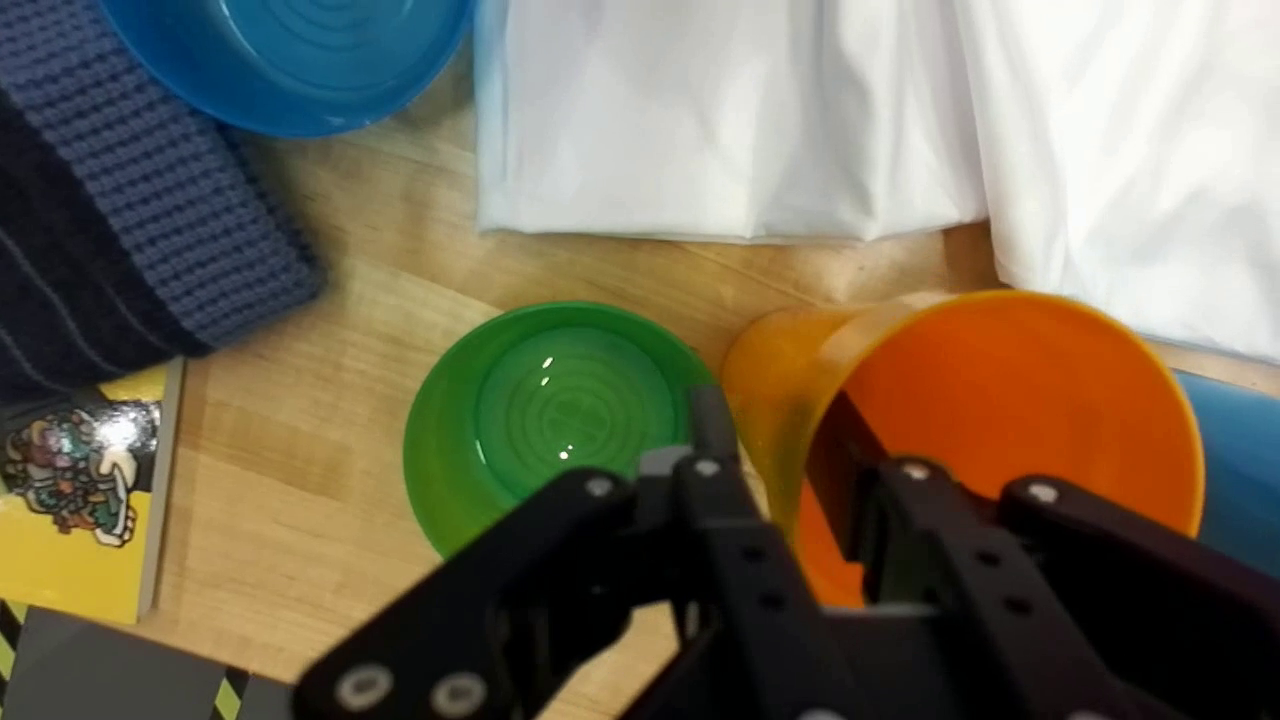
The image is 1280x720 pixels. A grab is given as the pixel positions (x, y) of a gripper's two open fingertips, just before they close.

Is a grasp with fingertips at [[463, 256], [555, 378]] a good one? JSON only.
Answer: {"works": true}

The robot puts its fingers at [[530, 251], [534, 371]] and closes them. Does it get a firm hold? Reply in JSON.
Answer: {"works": true}

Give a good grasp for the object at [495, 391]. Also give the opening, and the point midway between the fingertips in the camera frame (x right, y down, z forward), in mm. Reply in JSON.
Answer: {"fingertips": [[468, 290], [523, 367]], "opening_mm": 35, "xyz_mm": [-54, -12, 275]}

